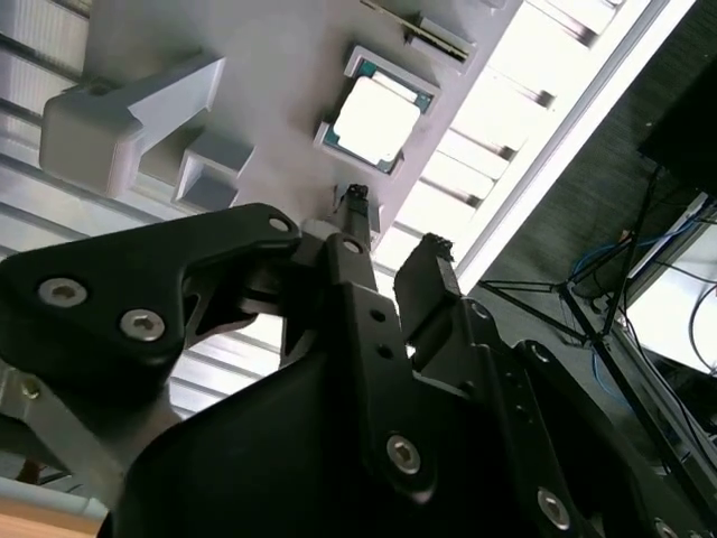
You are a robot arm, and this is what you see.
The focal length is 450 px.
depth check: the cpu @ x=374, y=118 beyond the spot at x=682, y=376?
No.
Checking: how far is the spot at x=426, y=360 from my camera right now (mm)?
Close to 121 millimetres.
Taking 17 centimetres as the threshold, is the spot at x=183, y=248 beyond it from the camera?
No.
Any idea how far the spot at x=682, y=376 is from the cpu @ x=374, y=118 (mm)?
I'd say 1748 millimetres.
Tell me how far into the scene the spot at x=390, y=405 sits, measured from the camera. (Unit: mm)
71 millimetres from the camera.
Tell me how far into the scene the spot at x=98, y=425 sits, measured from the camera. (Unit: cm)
Roughly 6.2 centimetres from the viewpoint.
